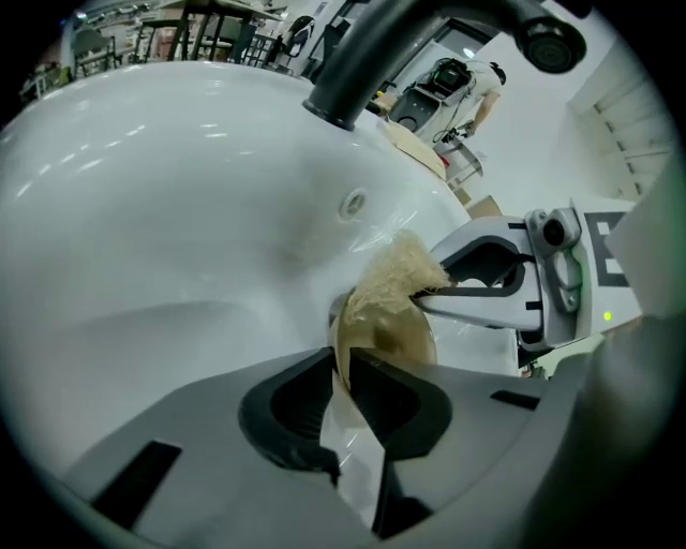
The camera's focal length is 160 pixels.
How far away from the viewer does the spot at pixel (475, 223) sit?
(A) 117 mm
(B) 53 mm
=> (A)
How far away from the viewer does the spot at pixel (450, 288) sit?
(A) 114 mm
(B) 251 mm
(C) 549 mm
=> (A)
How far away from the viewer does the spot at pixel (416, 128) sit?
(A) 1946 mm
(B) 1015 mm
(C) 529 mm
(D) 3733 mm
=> (B)
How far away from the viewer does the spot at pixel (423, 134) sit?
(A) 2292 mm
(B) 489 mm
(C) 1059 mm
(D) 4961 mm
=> (C)
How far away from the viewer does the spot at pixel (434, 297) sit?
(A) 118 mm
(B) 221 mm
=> (A)
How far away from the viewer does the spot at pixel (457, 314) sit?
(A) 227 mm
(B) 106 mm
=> (B)
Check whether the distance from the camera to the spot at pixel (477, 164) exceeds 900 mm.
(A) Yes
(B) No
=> (A)
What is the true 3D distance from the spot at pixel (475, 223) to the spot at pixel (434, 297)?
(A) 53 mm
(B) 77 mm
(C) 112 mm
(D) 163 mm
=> (B)
